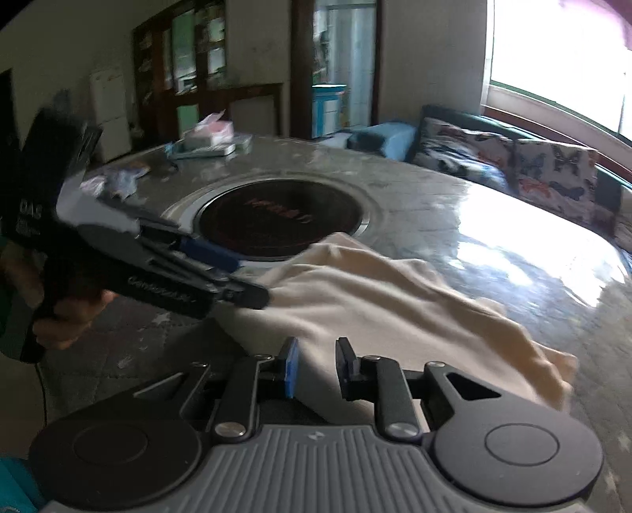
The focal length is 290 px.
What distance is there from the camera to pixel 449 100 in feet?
5.39

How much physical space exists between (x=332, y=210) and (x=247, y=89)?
2.48 m

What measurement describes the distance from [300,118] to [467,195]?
7.964 ft

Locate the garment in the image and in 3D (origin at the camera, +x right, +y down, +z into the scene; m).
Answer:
(375, 300), at (0.047, 0.020, 0.230)

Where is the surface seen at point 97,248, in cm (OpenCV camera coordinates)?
(-10.8, -1.3, 11.5)

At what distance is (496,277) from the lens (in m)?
0.28

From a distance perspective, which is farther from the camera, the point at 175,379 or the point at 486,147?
the point at 486,147

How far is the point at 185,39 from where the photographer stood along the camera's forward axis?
2.79 metres

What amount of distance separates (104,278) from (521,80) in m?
3.00

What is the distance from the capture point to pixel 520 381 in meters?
0.16

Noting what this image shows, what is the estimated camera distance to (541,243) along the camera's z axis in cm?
35.4

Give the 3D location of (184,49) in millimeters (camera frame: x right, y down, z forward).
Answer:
(-1897, -3243, 2956)

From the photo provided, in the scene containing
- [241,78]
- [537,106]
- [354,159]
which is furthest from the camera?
[241,78]

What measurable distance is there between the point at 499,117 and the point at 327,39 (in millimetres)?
2698

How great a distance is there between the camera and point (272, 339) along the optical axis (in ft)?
0.63

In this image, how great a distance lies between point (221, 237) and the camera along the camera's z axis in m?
0.35

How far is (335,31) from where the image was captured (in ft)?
10.11

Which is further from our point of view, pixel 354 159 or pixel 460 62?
pixel 460 62
